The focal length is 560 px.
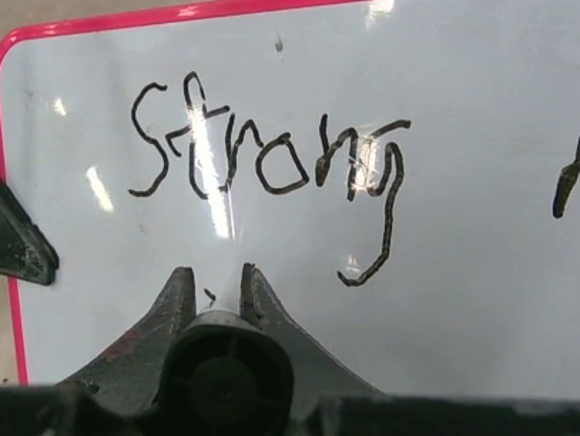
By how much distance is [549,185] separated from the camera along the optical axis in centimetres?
16.3

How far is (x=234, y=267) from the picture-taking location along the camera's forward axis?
0.688ft

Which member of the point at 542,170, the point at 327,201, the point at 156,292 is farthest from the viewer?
the point at 156,292

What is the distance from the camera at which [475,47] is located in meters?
0.164

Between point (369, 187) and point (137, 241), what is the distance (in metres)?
0.100

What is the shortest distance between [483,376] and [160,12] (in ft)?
0.547

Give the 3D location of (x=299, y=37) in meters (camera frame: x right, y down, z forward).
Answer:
(0.003, -0.059, 0.183)

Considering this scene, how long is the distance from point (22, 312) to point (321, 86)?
0.182 meters

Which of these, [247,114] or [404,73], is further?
[247,114]

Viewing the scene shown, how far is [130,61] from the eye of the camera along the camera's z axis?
0.211m

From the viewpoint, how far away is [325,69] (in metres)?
0.182

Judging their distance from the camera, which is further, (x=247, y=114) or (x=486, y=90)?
(x=247, y=114)

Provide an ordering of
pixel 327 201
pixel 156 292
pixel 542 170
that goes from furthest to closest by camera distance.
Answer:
1. pixel 156 292
2. pixel 327 201
3. pixel 542 170

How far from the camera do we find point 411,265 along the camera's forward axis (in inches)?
7.20

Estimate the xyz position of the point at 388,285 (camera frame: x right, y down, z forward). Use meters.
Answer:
(0.032, 0.022, 0.187)

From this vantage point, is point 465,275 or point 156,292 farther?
point 156,292

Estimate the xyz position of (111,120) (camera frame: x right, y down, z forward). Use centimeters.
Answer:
(-7.2, -3.9, 21.9)

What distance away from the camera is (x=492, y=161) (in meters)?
0.168

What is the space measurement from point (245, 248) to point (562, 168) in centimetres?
10.5

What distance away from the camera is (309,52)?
7.20 inches

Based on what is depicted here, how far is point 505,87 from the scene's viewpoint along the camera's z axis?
16.3 cm

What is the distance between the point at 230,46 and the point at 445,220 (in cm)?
9.3

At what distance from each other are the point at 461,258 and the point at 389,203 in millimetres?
27
